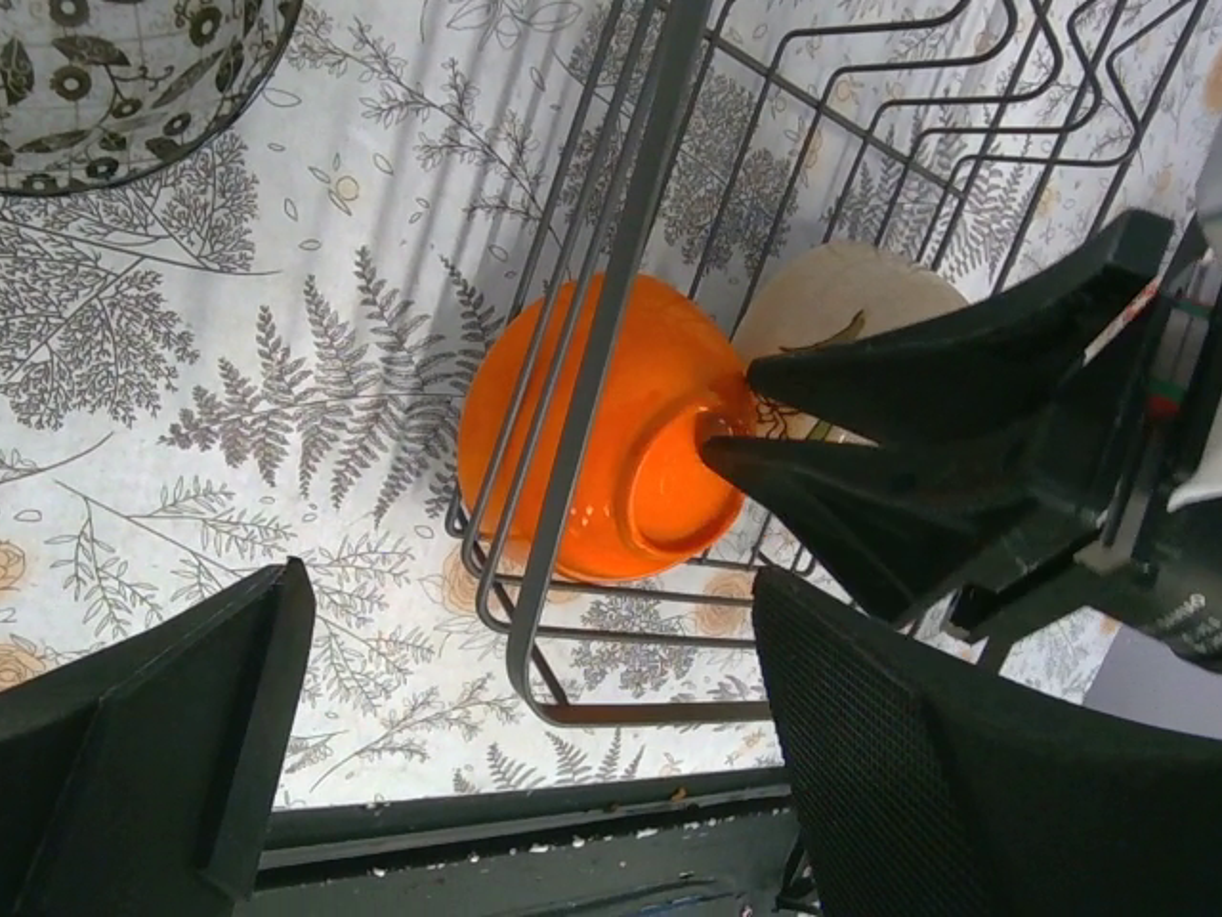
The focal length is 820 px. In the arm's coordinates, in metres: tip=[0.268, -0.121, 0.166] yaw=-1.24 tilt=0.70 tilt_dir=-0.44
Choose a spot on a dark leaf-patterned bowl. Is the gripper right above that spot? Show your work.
Dark leaf-patterned bowl: at (20, 96)
Where the gripper would land: (297, 368)
Error right in the picture ≈ -0.064 m
Error up in the picture ≈ 0.082 m
Picture right, in the arm's axes = (cos(yaw), sin(yaw)) = (cos(-1.24), sin(-1.24)) = (0.325, -0.946)
Picture up, in the arm's axes = (-sin(yaw), cos(yaw)) = (0.946, 0.325)
Move = error right × picture right + error up × picture up = -0.064 × (0.325, -0.946) + 0.082 × (0.946, 0.325) = (0.057, 0.087) m
New position = tip + move = (0.268, -0.121) + (0.057, 0.087) = (0.325, -0.034) m
Length of the move = √(0.057² + 0.087²) = 0.104 m
Lined up (within 0.02 m)? 0.104 ≥ 0.02, so no
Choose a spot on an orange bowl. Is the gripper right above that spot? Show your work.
Orange bowl: at (655, 507)
Where the gripper would land: (297, 368)
Error right in the picture ≈ 0.090 m
Error up in the picture ≈ -0.039 m
Picture right, in the arm's axes = (cos(yaw), sin(yaw)) = (cos(-1.24), sin(-1.24)) = (0.325, -0.946)
Picture up, in the arm's axes = (-sin(yaw), cos(yaw)) = (0.946, 0.325)
Move = error right × picture right + error up × picture up = 0.090 × (0.325, -0.946) + (-0.039) × (0.946, 0.325) = (-0.008, -0.098) m
New position = tip + move = (0.268, -0.121) + (-0.008, -0.098) = (0.260, -0.219) m
Length of the move = √((-0.008)² + (-0.098)²) = 0.098 m
Lined up (within 0.02 m)? 0.098 ≥ 0.02, so no
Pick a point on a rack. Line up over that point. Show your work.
Rack: at (948, 132)
Where the gripper would land: (297, 368)
Error right in the picture ≈ 0.314 m
Error up in the picture ≈ 0.073 m
Picture right, in the arm's axes = (cos(yaw), sin(yaw)) = (cos(-1.24), sin(-1.24)) = (0.325, -0.946)
Picture up, in the arm's axes = (-sin(yaw), cos(yaw)) = (0.946, 0.325)
Move = error right × picture right + error up × picture up = 0.314 × (0.325, -0.946) + 0.073 × (0.946, 0.325) = (0.171, -0.273) m
New position = tip + move = (0.268, -0.121) + (0.171, -0.273) = (0.439, -0.394) m
Length of the move = √(0.171² + (-0.273)²) = 0.322 m
Lined up to begin with (within 0.02 m)? 0.322 ≥ 0.02, so no
